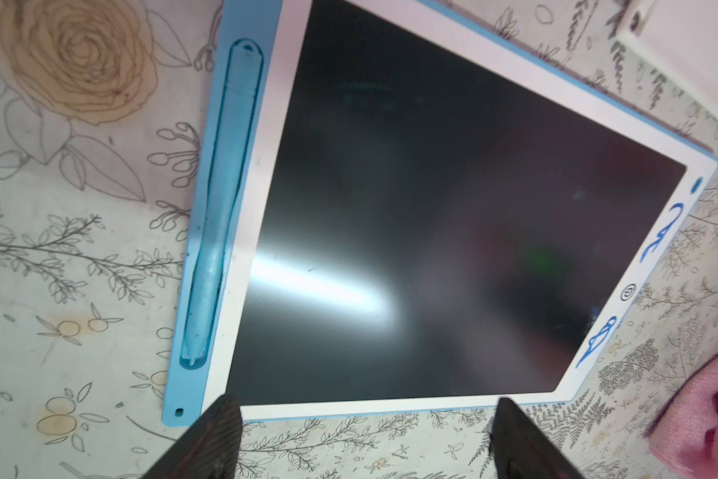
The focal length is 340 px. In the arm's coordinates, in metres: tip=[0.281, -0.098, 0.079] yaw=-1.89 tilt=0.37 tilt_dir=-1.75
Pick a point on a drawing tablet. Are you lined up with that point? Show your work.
Drawing tablet: pixel (452, 197)
Where the gripper would land: (322, 274)
Gap right in the image ≈ 0.063 m
Gap up in the image ≈ 0.027 m
Image right, in the arm's axes = (cos(yaw), sin(yaw)) = (cos(-1.89), sin(-1.89)) = (-0.314, -0.949)
Image up, in the arm's axes = (-sin(yaw), cos(yaw)) = (0.949, -0.314)
Move = gap right * image right + gap up * image up = 0.063 * (-0.314, -0.949) + 0.027 * (0.949, -0.314) = (0.006, -0.068) m
New position = tip + move = (0.281, -0.098) + (0.006, -0.068) = (0.287, -0.166) m
Distance to move = sqrt(0.006^2 + (-0.068)^2) = 0.068 m
Lined up (within 0.02 m)? 0.068 >= 0.02, so no
